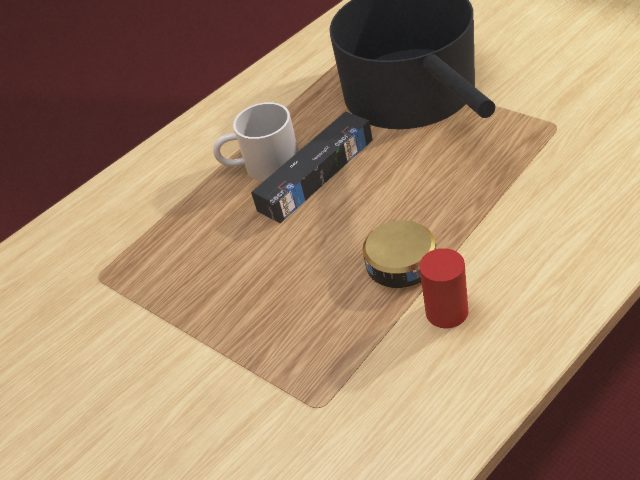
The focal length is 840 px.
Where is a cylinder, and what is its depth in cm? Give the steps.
Pixel: (444, 287)
Endpoints: (440, 248), (447, 327)
Span in the image = sqrt((447 - 440)^2 + (327 - 248)^2) = 79 px
Physical span: about 8.9 cm
Depth = focal length * physical span / span in the image = 840 * 8.9 / 79 = 94.6 cm
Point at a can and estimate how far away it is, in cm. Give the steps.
Pixel: (397, 253)
Endpoints: (382, 285), (410, 221)
Span in the image = sqrt((410 - 382)^2 + (285 - 221)^2) = 70 px
Physical span: about 8.6 cm
Depth = focal length * physical span / span in the image = 840 * 8.6 / 70 = 103.2 cm
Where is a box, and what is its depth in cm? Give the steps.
Pixel: (312, 167)
Endpoints: (260, 212), (364, 119)
Span in the image = sqrt((364 - 260)^2 + (212 - 119)^2) = 140 px
Physical span: about 19.7 cm
Depth = focal length * physical span / span in the image = 840 * 19.7 / 140 = 118.2 cm
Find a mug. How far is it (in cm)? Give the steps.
Pixel: (264, 148)
Endpoints: (234, 166), (288, 112)
Span in the image = sqrt((288 - 234)^2 + (166 - 112)^2) = 76 px
Physical span: about 10.5 cm
Depth = focal length * physical span / span in the image = 840 * 10.5 / 76 = 116.1 cm
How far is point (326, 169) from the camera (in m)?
1.121
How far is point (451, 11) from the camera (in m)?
1.226
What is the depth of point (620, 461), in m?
1.496
